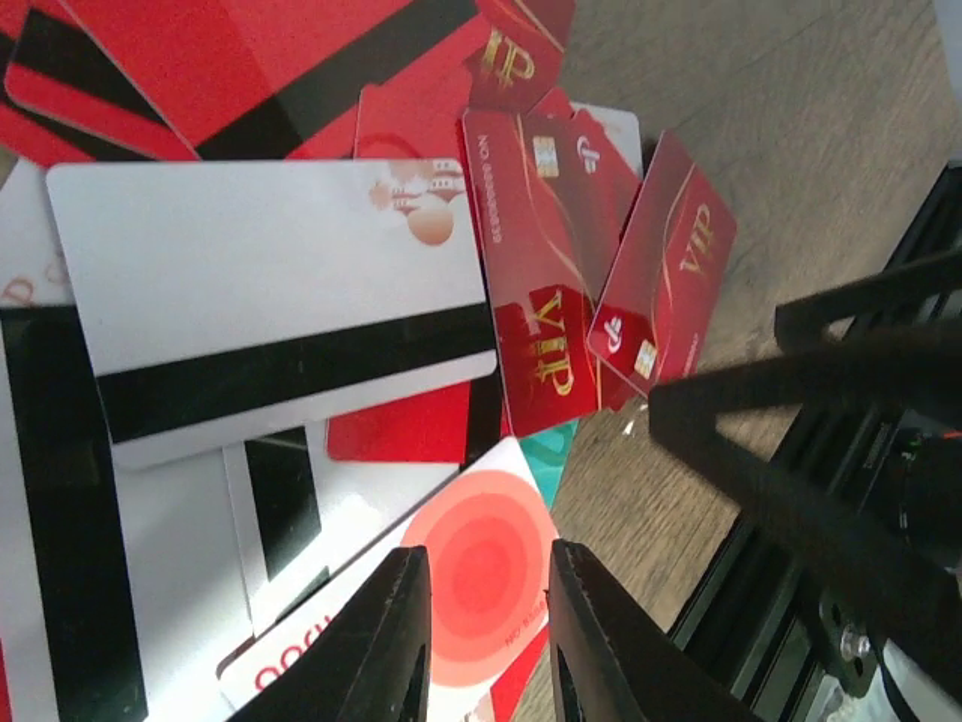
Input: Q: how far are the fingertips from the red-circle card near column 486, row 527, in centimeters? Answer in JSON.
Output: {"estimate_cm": 5.8}
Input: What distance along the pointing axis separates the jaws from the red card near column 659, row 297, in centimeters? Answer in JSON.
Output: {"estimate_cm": 11.6}
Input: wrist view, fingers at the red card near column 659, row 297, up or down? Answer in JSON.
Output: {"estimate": "up"}
